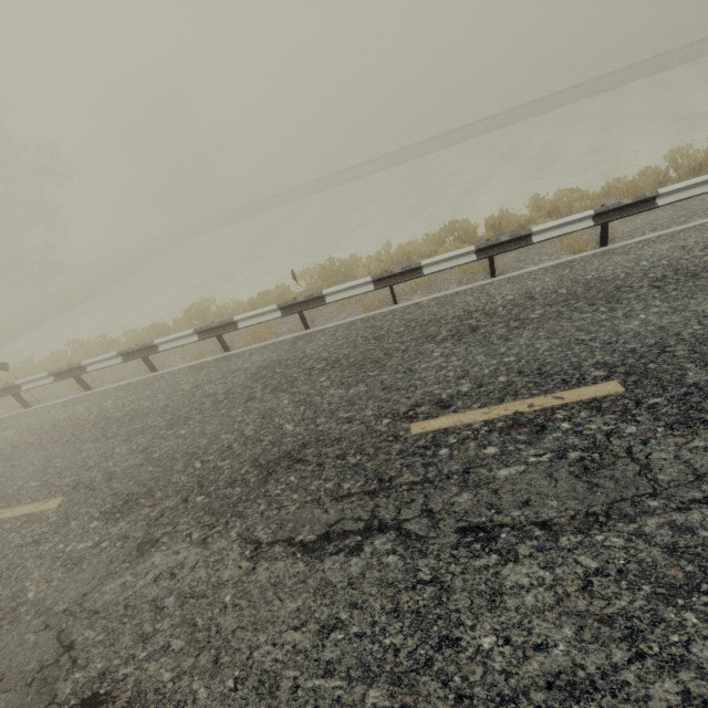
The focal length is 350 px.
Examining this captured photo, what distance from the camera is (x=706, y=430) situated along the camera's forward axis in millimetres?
3029

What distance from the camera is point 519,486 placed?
10.3 feet

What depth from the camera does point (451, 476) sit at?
11.3 ft

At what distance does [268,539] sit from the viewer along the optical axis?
3523 mm

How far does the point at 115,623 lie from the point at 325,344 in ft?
15.3

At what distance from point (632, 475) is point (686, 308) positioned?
2.76 meters

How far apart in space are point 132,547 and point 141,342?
864cm

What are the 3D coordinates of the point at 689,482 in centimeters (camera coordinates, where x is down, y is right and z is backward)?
(100, 260, -275)

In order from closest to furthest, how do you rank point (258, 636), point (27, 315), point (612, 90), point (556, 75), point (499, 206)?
point (258, 636) < point (499, 206) < point (27, 315) < point (612, 90) < point (556, 75)

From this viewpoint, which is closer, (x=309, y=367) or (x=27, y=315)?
(x=309, y=367)

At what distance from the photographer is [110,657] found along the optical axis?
3080 mm

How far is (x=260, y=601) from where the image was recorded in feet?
10.0

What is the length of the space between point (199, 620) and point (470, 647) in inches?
89.7

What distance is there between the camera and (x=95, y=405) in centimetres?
779

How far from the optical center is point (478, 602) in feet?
8.40

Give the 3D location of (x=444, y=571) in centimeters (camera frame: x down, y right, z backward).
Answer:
(171, 71, -279)

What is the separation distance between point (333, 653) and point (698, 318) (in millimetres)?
5162

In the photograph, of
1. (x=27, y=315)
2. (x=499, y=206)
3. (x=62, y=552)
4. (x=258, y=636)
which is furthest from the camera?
(x=27, y=315)

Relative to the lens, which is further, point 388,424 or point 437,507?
point 388,424

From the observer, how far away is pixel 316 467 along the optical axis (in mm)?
4094

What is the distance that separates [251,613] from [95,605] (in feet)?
5.97

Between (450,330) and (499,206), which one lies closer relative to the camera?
(450,330)
